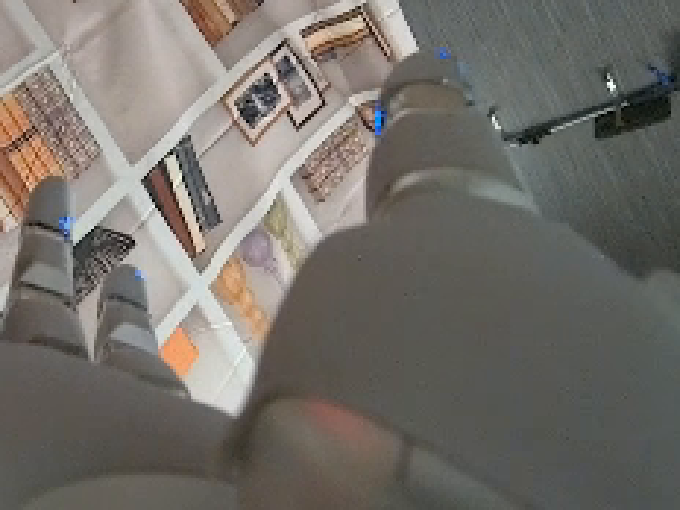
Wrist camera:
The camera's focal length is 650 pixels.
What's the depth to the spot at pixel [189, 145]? 75.2 cm
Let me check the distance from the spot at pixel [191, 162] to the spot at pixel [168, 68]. 11.1 cm
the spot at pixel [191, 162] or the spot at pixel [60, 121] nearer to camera the spot at pixel [60, 121]
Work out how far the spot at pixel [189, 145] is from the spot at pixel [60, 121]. 17.0 cm
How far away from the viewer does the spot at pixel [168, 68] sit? 75.2 cm
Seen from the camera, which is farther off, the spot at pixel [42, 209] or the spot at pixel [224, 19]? the spot at pixel [224, 19]
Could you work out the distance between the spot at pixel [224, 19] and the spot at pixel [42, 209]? 73.4 cm
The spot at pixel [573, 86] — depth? 192.6 cm
